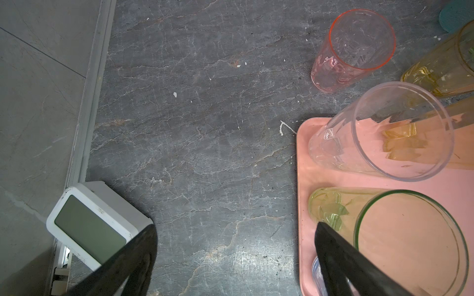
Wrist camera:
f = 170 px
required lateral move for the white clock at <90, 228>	left
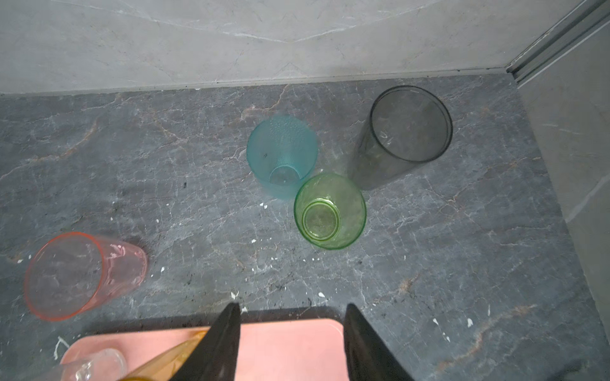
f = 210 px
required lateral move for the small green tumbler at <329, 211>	right
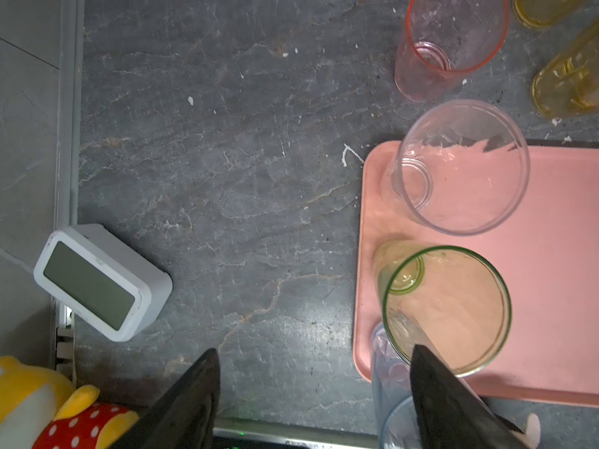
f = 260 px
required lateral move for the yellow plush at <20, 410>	left
